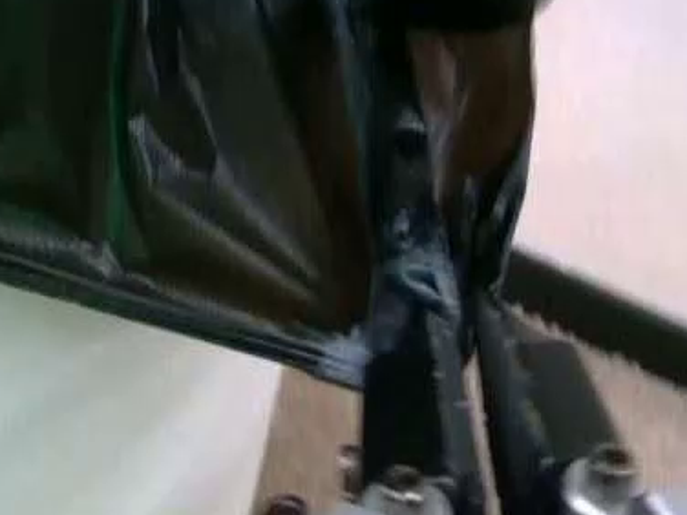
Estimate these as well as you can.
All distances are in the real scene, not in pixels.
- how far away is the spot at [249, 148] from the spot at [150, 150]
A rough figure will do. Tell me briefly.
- I get 2cm.
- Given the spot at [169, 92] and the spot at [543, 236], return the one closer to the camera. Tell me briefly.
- It looks like the spot at [169, 92] is nearer.
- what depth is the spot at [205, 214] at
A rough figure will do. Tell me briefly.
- Its depth is about 13cm.
